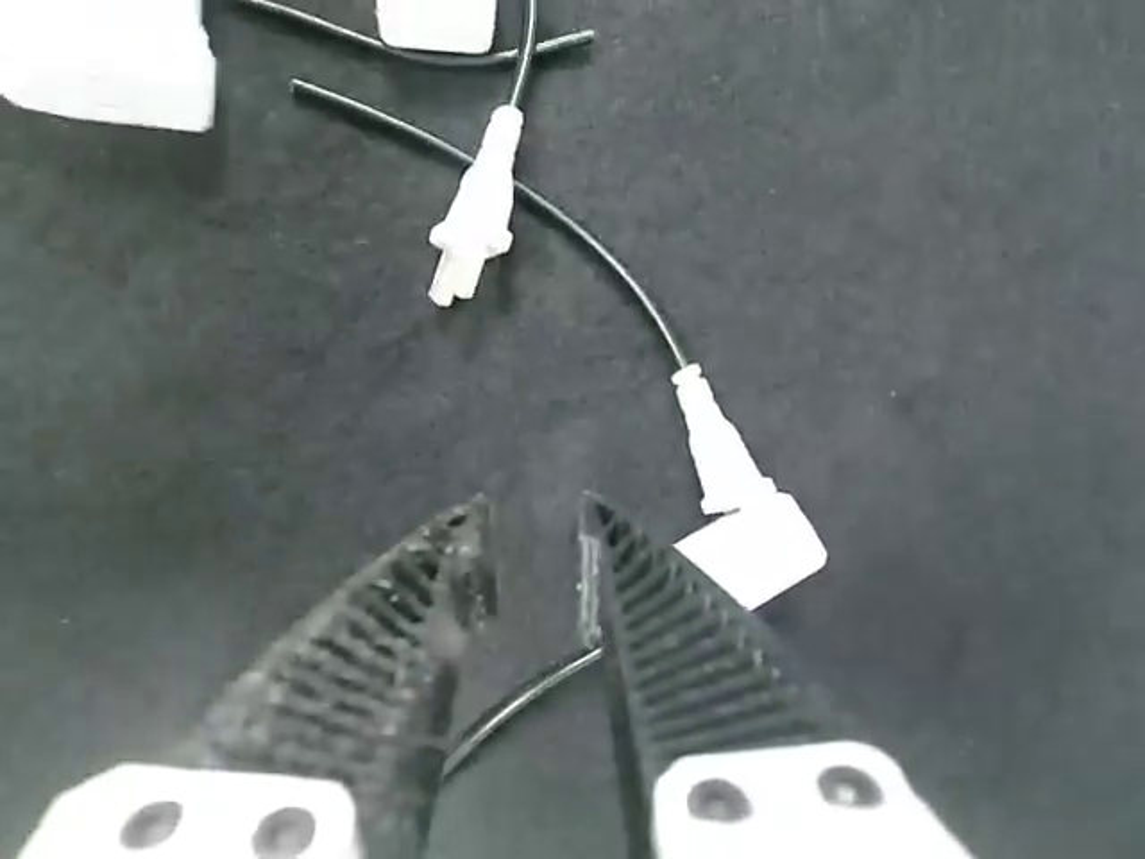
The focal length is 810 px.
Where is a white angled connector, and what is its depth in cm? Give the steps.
Location: (471, 237)
Opposite edges: (438, 302), (516, 151)
Apparent size = √((516 - 438)² + (302 - 151)²) = 170 px
True size ≈ 4.3 cm
Distance = focal length · true size / apparent size = 810 · 4.3 / 170 = 20.5 cm
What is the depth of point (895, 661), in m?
0.222
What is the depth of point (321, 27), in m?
0.215
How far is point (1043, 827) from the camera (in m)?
0.224
